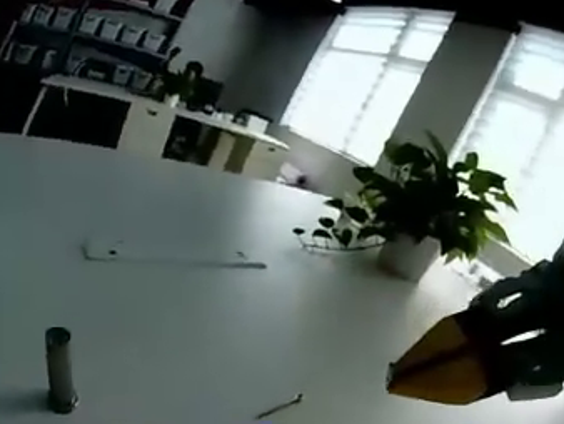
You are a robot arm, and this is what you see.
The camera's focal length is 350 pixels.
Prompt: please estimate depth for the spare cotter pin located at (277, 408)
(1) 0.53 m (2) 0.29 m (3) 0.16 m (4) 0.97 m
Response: (2)

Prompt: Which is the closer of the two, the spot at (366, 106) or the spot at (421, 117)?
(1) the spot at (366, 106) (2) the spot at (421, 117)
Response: (2)

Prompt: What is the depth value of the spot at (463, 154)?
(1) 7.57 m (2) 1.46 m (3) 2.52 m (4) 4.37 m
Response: (3)

